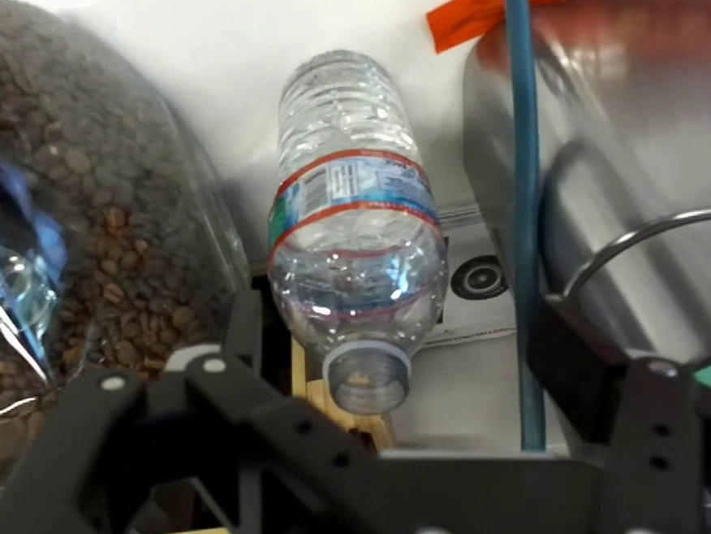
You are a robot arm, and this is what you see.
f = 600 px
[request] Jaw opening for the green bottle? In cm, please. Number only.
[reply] can't see any green bottle
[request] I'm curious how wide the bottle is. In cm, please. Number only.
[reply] 6.8
